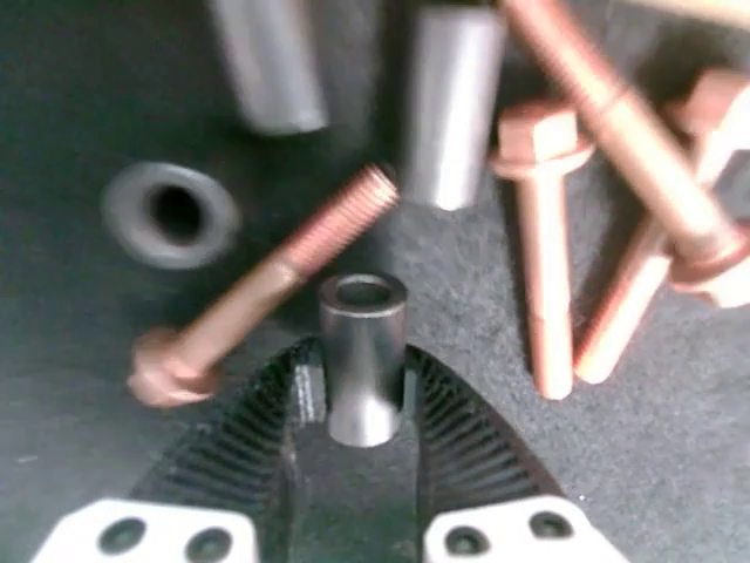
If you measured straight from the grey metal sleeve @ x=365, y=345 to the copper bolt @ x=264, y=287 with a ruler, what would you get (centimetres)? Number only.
3.0

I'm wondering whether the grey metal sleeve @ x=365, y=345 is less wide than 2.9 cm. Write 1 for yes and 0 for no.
1

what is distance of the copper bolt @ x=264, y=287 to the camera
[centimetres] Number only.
12.6

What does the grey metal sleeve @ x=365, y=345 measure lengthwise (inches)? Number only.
1.6

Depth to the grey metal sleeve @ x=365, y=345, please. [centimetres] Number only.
11.2

